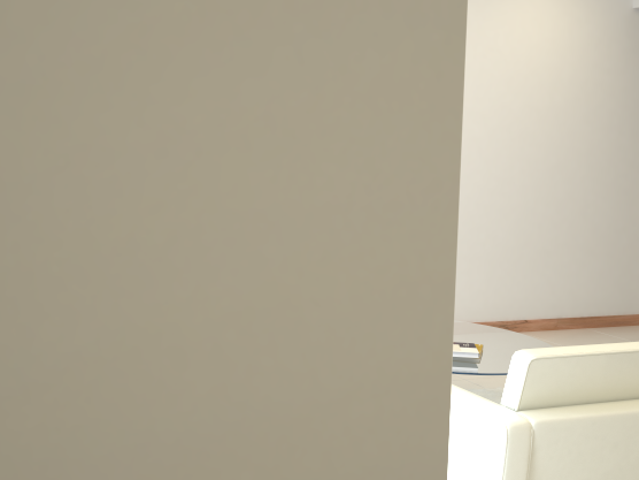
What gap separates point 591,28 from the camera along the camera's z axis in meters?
8.55

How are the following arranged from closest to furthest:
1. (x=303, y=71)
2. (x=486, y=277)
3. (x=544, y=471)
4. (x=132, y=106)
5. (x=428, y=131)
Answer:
(x=132, y=106) → (x=303, y=71) → (x=428, y=131) → (x=544, y=471) → (x=486, y=277)

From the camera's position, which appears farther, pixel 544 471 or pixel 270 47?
pixel 544 471

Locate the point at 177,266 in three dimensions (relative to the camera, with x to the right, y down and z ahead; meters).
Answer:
(-0.13, 0.02, 0.96)

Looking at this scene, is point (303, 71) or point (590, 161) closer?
point (303, 71)

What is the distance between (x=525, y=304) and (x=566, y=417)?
5.42m

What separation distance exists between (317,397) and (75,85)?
1.29 feet

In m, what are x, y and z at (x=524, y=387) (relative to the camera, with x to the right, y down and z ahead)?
(0.63, 0.45, 3.22)

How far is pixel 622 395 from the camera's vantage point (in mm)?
3424

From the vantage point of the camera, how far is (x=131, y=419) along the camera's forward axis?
957 millimetres

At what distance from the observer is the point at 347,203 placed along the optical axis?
3.39 feet

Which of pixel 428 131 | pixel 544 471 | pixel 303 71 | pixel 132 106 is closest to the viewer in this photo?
pixel 132 106

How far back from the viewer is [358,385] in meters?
1.06

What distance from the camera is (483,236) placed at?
326 inches

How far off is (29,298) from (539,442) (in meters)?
2.52

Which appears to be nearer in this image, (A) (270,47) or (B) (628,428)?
(A) (270,47)

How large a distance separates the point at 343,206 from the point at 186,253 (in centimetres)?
17

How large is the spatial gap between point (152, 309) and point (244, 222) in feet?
0.39

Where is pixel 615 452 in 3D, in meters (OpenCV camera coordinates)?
(0.93, 0.67, 3.34)

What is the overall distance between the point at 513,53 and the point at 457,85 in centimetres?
740

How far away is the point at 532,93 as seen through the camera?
8349mm

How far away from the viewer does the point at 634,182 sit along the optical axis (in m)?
8.95

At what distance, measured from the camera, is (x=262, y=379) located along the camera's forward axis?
1.01 m
